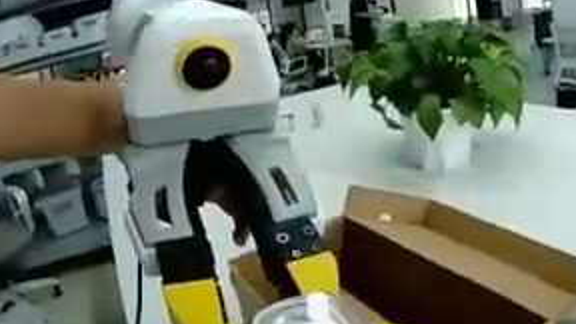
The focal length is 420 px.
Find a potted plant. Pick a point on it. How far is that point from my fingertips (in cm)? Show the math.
Where the fingertips would meet: at (341, 316), depth: about 12.8 cm
Potted plant: at (449, 77), depth: about 72.1 cm
Ahead = object depth - fingertip depth = 72.1 - 12.8 = 59.3 cm
Right of the fingertips: about 24.5 cm
Down from the fingertips: about -17.7 cm
Total distance = sqrt(ahead^2 + right^2 + down^2) = sqrt(59.3^2 + 24.5^2 + (-17.7)^2) = 66.6 cm
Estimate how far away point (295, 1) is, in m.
6.306
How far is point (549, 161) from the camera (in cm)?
74.8
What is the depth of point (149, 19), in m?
0.187
